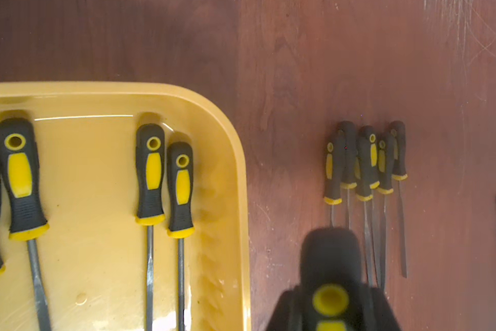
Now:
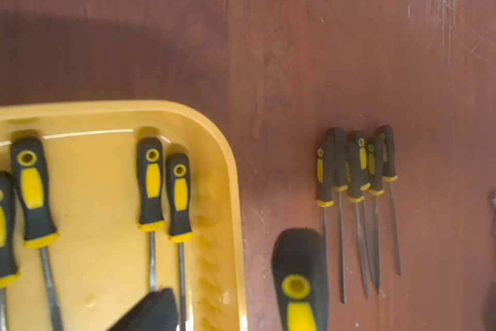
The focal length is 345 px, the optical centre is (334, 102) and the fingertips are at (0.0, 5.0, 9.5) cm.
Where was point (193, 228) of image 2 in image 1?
[195, 224]
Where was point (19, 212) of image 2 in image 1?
[5, 201]
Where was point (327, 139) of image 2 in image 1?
[338, 133]
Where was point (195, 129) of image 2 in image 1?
[201, 117]
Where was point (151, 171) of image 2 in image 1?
[152, 161]
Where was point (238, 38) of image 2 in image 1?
[248, 21]
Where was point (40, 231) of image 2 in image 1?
[28, 223]
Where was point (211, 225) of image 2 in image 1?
[214, 221]
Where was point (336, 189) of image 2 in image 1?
[344, 186]
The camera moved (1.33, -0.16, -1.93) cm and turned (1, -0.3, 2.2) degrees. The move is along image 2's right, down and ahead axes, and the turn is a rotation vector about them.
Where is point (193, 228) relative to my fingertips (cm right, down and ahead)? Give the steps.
In image 1: (195, 224)
Lens distortion: small
Without the rotation = (195, 224) rotated by (-1, 0.3, -2.2) degrees = (201, 236)
Parallax in x = 201 - 193 = 8 px, too small to triangulate
Depth ~ 26.9 cm
Right of the camera ~ -11.0 cm
Down from the camera ~ 9.2 cm
Offset = (right, down, depth) - fingertips = (-11.0, 9.2, 26.9) - (0.0, 5.0, 9.5) = (-11.0, 4.2, 17.4) cm
Between the fingers? no
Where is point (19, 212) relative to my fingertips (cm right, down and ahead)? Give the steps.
In image 1: (5, 201)
Lens distortion: small
Without the rotation = (5, 201) rotated by (-1, 0.3, -2.2) degrees = (11, 220)
Parallax in x = 11 - 19 = -8 px, too small to triangulate
Depth ~ 20.9 cm
Right of the camera ~ -19.2 cm
Down from the camera ~ 6.2 cm
Offset = (right, down, depth) - fingertips = (-19.2, 6.2, 20.9) - (0.0, 5.0, 9.5) = (-19.2, 1.2, 11.4) cm
Between the fingers? no
